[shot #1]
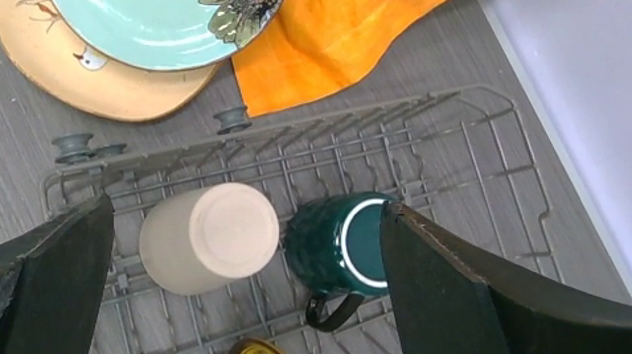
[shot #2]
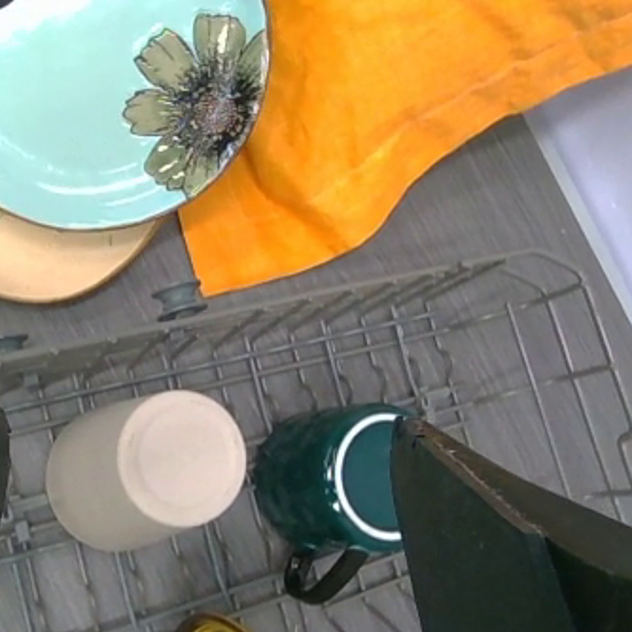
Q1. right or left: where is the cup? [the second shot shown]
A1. left

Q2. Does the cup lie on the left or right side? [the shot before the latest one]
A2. left

